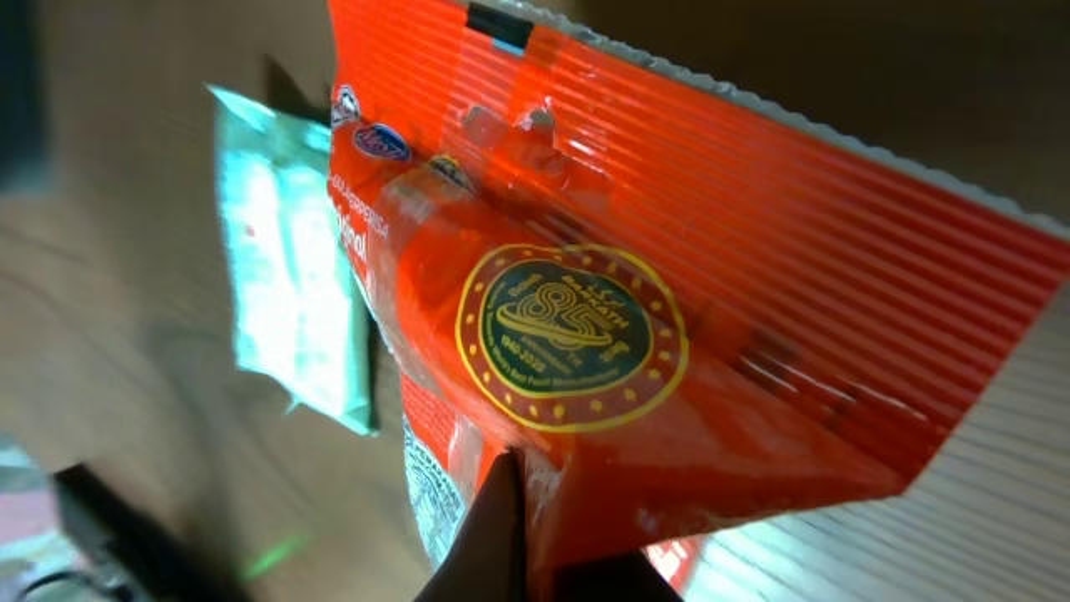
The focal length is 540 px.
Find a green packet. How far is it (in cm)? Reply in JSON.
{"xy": [298, 301], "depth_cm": 21.0}
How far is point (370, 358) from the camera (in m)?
0.23
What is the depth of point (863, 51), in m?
0.12
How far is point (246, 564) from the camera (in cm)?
34.3
